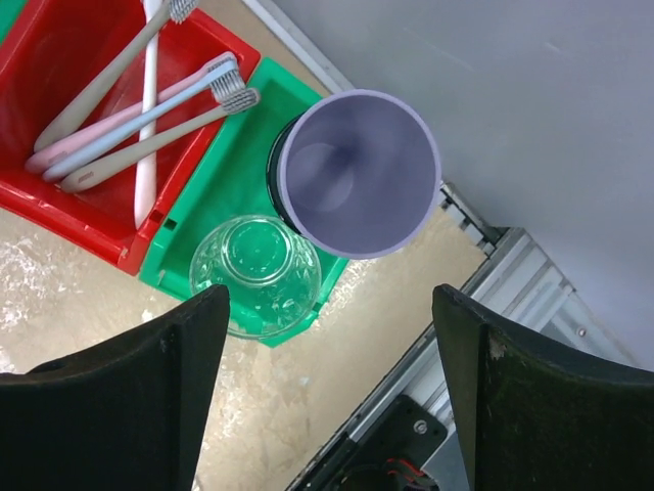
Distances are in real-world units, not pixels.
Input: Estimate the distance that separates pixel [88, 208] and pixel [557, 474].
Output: 32.8 cm
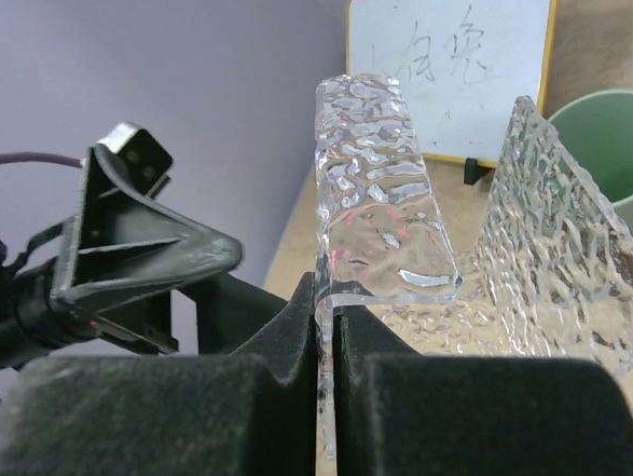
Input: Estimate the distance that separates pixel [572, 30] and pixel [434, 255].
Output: 52.1 cm
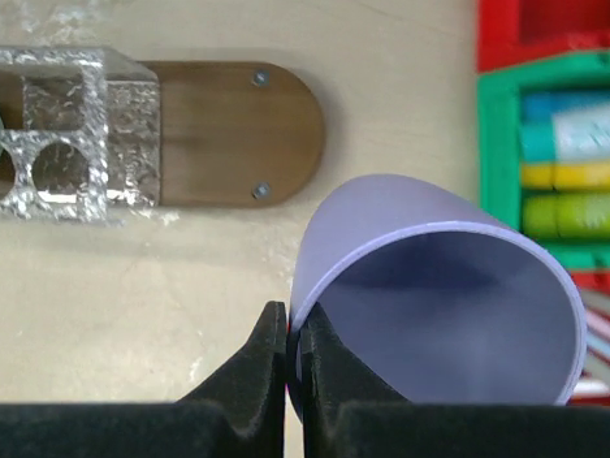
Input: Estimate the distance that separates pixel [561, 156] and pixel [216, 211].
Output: 23.7 cm
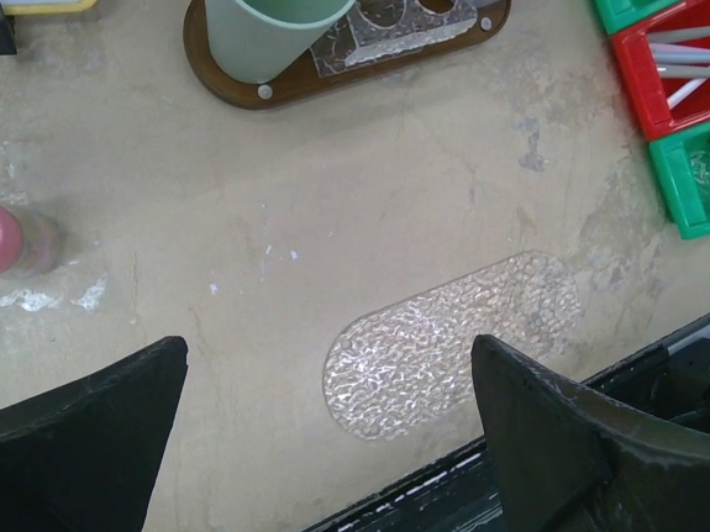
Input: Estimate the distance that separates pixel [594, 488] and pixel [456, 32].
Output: 35.5 cm
